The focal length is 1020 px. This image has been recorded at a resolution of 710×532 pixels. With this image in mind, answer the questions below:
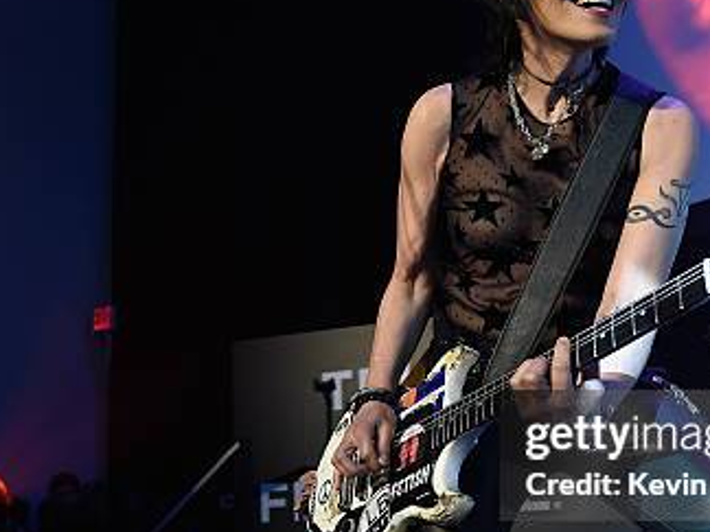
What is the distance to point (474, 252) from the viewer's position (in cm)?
213

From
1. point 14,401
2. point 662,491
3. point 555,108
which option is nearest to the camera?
point 662,491

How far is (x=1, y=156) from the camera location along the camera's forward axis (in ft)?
22.0

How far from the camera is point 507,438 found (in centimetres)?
191

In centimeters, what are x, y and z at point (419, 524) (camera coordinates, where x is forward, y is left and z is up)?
(189, -12, -49)

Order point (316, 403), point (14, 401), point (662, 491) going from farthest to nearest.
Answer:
point (14, 401) → point (316, 403) → point (662, 491)

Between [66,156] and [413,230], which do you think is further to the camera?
[66,156]

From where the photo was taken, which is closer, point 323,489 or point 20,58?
point 323,489

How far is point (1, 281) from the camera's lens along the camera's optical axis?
21.5 ft

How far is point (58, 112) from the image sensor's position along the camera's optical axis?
23.8 ft

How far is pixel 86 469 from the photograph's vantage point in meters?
6.97

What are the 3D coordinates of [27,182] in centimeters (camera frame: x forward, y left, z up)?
(689, 219, 55)

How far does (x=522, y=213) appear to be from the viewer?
2086mm

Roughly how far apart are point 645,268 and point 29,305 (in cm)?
558

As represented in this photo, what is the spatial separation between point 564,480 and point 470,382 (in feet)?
8.90

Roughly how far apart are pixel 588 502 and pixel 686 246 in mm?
1411

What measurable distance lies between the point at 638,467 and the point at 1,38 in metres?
6.09

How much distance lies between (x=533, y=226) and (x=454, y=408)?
0.43 m

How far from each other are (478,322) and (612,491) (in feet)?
1.47

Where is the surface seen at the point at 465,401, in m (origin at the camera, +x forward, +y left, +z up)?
(1.90, -0.21, -0.26)

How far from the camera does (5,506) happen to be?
214cm

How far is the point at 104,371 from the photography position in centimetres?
727

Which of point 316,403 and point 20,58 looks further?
point 20,58
